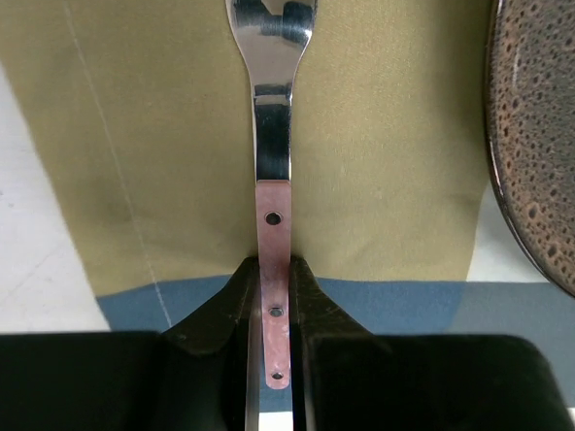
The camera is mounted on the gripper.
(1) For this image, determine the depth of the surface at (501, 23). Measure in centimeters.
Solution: 8.0 centimetres.
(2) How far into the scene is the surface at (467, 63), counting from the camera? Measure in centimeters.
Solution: 10.4 centimetres.
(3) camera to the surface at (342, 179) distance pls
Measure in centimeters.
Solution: 12.4 centimetres.
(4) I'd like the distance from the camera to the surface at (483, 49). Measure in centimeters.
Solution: 10.2 centimetres.
